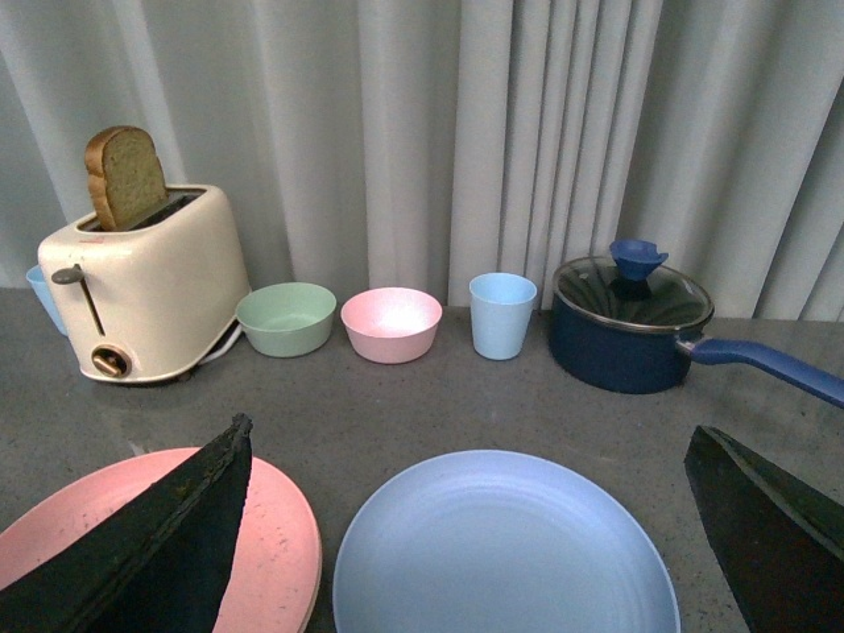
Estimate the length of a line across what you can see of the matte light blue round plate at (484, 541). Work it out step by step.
Actual size ≈ 21.3 cm
Edges: (343, 542), (650, 542)
Size in the image = 650 − 343 = 307 px
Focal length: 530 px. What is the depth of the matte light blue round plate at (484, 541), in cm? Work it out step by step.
Depth = focal length × actual size / size in the image = 530 × 21.3 / 307 = 36.8 cm
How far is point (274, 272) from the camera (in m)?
0.72
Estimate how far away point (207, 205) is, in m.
0.57
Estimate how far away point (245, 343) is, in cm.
61.4
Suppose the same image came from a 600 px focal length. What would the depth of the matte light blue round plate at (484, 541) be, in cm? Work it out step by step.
Depth = focal length × actual size / size in the image = 600 × 21.3 / 307 = 41.6 cm
